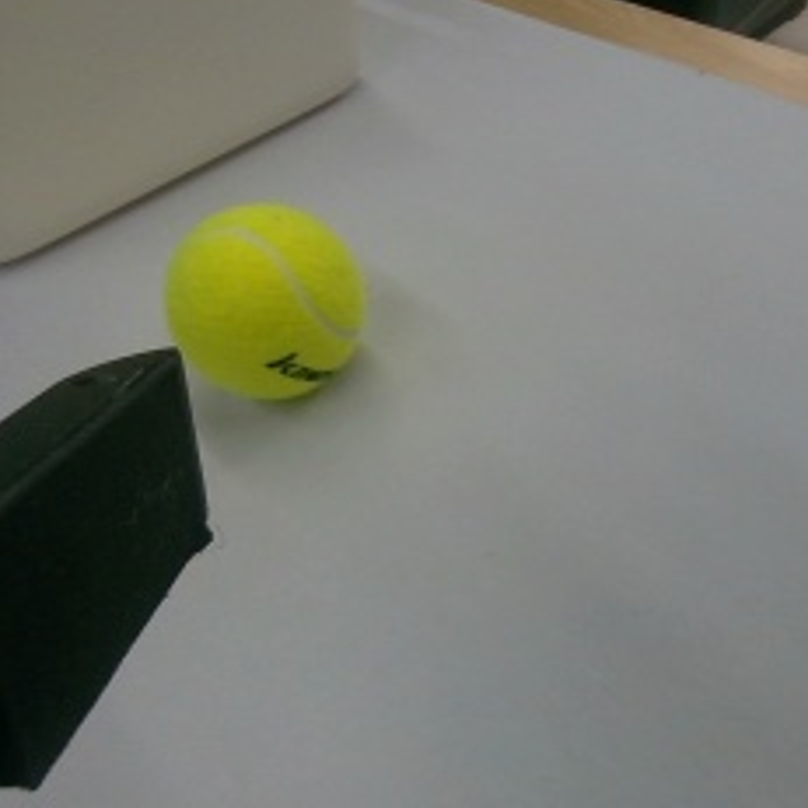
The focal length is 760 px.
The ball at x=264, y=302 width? 2.5 inches.
